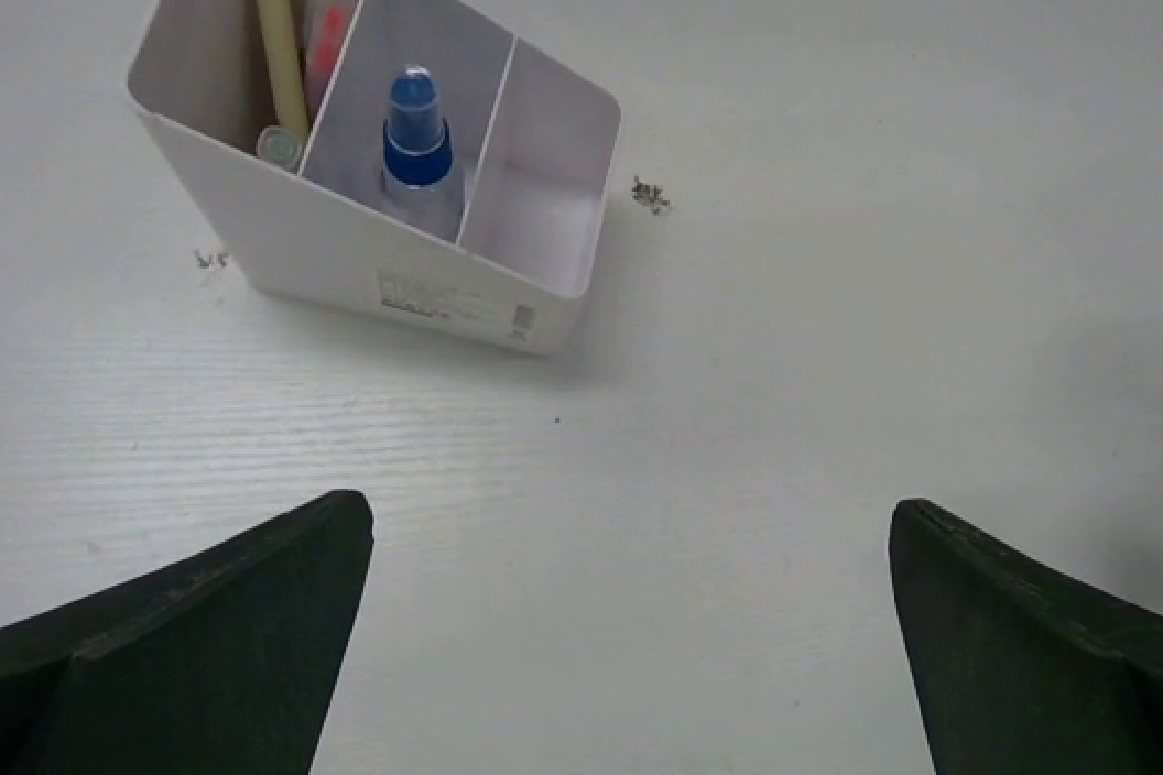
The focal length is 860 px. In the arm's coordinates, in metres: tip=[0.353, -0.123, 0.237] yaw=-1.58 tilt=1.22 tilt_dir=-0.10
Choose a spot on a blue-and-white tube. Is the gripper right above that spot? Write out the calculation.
Blue-and-white tube: at (417, 146)
Where the gripper would land: (520, 622)
Offset right in the picture ≈ -0.051 m
Offset up in the picture ≈ 0.143 m
Picture right, in the arm's axes = (cos(yaw), sin(yaw)) = (cos(-1.58), sin(-1.58)) = (-0.009, -1.000)
Picture up, in the arm's axes = (-sin(yaw), cos(yaw)) = (1.000, -0.009)
Move = offset right × picture right + offset up × picture up = -0.051 × (-0.009, -1.000) + 0.143 × (1.000, -0.009) = (0.143, 0.050) m
New position = tip + move = (0.353, -0.123) + (0.143, 0.050) = (0.496, -0.073) m
Length of the move = √(0.143² + 0.050²) = 0.151 m
Lined up (within 0.02 m)? 0.151 ≥ 0.02, so no
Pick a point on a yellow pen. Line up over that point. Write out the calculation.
Yellow pen: at (280, 51)
Where the gripper would land: (520, 622)
Offset right in the picture ≈ -0.105 m
Offset up in the picture ≈ 0.191 m
Picture right, in the arm's axes = (cos(yaw), sin(yaw)) = (cos(-1.58), sin(-1.58)) = (-0.009, -1.000)
Picture up, in the arm's axes = (-sin(yaw), cos(yaw)) = (1.000, -0.009)
Move = offset right × picture right + offset up × picture up = -0.105 × (-0.009, -1.000) + 0.191 × (1.000, -0.009) = (0.192, 0.103) m
New position = tip + move = (0.353, -0.123) + (0.192, 0.103) = (0.545, -0.020) m
Length of the move = √(0.192² + 0.103²) = 0.218 m
Lined up before the move (within 0.02 m)? 0.218 ≥ 0.02, so no
